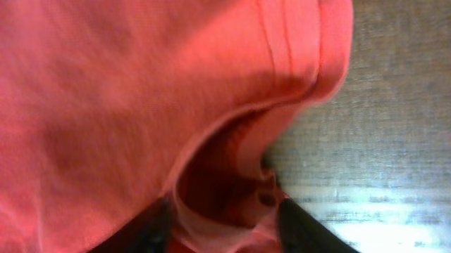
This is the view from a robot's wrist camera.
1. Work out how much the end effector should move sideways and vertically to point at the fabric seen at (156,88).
28 millimeters left, 46 millimeters up
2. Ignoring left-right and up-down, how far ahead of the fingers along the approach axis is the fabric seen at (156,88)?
Roughly 21 millimeters
